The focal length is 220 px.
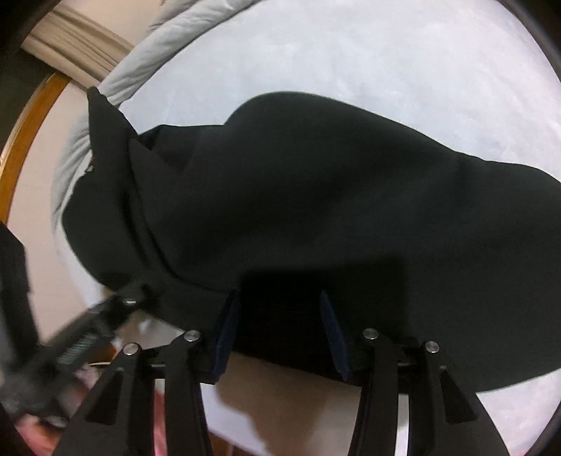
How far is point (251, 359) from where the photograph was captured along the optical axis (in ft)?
0.409

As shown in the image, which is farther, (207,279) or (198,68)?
(198,68)

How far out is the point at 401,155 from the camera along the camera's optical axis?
4.66 inches

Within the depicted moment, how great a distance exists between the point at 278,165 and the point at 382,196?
0.228 feet

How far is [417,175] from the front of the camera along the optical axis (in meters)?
0.114

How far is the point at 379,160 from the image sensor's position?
12.3cm

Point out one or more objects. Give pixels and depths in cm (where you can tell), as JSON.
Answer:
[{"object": "pants", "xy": [315, 196], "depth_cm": 13.0}, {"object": "sheet", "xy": [385, 52]}, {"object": "duvet", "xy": [147, 70]}]

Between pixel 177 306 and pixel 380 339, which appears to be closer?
pixel 380 339

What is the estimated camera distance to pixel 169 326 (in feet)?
0.508

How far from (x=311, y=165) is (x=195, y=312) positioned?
0.418 feet

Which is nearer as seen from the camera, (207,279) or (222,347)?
(222,347)

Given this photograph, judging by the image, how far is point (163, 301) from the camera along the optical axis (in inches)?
5.89

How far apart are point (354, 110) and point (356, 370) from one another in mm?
158

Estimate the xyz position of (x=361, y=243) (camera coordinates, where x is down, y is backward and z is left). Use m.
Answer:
(0.004, -0.118, -0.047)

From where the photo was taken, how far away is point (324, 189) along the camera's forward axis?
12.9cm

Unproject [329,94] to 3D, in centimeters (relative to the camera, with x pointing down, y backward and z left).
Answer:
(-12.3, -15.2, -4.3)

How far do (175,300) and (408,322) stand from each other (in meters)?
0.159

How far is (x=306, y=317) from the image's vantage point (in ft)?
0.383
